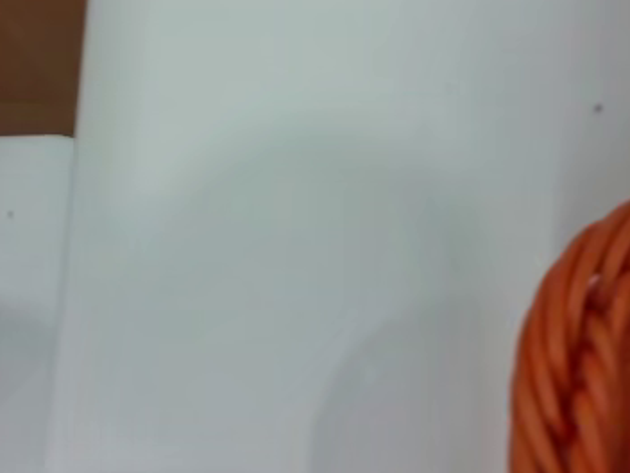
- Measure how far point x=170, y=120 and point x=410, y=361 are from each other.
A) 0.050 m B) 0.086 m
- B
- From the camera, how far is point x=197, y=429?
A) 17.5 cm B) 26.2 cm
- B
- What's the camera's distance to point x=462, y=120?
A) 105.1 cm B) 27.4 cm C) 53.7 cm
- B
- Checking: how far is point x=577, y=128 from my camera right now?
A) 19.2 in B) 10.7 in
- B
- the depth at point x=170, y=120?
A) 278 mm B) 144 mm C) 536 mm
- A
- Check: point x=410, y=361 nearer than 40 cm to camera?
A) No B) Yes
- B
